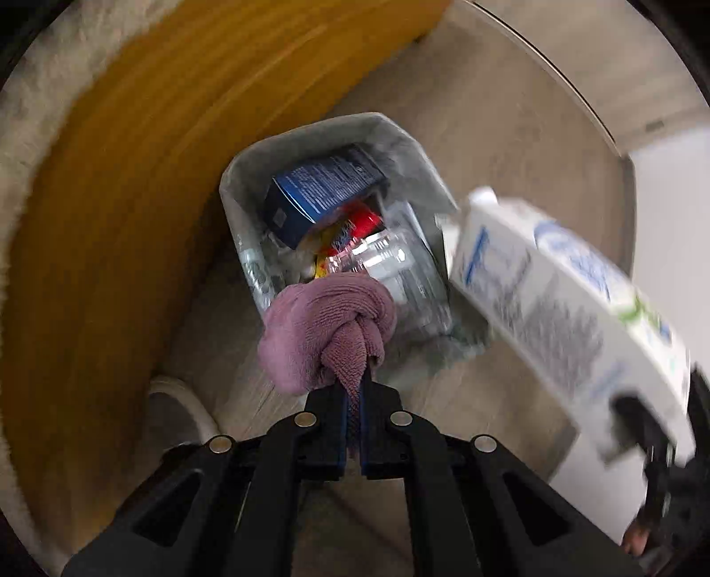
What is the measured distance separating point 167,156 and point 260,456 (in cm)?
16.2

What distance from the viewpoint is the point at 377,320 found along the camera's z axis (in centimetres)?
12.9

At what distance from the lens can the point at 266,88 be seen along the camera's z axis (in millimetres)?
157

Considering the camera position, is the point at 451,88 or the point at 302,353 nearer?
the point at 302,353

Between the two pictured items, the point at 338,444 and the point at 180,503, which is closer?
the point at 180,503

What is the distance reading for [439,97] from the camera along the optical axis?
35.0 cm

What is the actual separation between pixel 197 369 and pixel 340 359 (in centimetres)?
28.8

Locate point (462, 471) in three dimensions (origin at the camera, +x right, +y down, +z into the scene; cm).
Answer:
(3.2, 4.9, 6.3)

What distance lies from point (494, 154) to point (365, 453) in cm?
47.1

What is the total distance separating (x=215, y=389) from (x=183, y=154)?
0.283m

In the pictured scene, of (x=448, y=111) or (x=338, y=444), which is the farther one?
(x=448, y=111)

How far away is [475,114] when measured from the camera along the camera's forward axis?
0.360 metres

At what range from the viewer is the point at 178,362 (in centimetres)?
30.3

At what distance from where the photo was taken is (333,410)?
0.282 ft

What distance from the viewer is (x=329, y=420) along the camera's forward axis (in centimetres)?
8.0

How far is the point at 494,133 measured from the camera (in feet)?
1.200

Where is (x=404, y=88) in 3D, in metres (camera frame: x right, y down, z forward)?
(0.086, -0.341, 0.340)

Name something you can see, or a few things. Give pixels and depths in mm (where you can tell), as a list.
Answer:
- lined trash bin [249, 164]
- knotted purple cloth [323, 328]: 112 mm
- blue box [323, 190]
